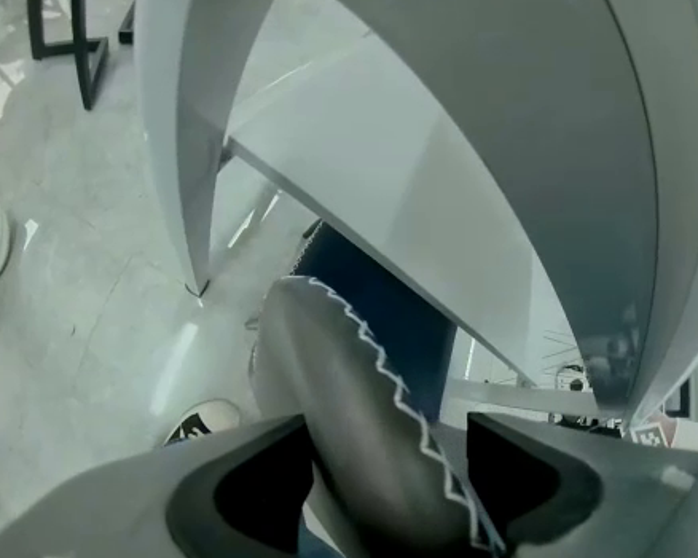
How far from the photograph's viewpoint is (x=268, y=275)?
0.738 meters

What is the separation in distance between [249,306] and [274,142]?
593mm

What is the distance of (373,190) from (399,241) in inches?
2.20

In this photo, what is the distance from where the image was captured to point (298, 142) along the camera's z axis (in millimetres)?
193

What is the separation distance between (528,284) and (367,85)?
0.473 metres

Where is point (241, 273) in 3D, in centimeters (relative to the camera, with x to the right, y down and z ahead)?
(-31.7, -1.9, 69.8)

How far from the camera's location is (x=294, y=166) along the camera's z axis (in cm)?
18.7

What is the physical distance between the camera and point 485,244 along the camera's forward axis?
13.34 inches

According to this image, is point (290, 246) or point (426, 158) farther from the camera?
point (290, 246)

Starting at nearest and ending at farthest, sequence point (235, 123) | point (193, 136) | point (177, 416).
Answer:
point (193, 136) → point (235, 123) → point (177, 416)

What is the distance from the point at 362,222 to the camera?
21.3 centimetres

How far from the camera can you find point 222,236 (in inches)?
27.08

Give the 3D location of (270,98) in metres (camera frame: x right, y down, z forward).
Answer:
(-0.072, -0.157, 0.185)

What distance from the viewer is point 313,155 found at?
0.650 feet

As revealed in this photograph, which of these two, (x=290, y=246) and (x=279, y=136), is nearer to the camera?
(x=279, y=136)

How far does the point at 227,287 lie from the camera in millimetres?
671

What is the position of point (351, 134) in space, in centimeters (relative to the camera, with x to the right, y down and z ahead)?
(-0.1, -14.6, 22.7)

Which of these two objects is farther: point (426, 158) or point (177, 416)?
point (177, 416)

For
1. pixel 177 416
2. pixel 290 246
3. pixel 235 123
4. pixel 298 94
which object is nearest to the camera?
pixel 235 123

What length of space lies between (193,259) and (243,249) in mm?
405

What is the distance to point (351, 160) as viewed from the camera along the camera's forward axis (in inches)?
8.68

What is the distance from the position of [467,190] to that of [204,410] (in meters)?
0.795

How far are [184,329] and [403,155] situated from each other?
2.174 ft
